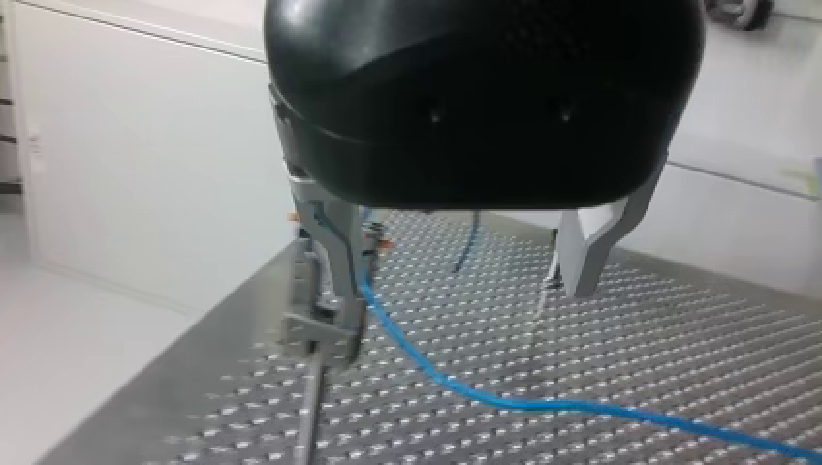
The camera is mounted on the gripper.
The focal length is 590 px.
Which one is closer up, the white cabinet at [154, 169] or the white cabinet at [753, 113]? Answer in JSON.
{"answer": "white cabinet at [753, 113]"}
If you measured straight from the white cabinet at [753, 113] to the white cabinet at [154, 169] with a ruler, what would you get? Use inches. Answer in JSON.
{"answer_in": 50.5}
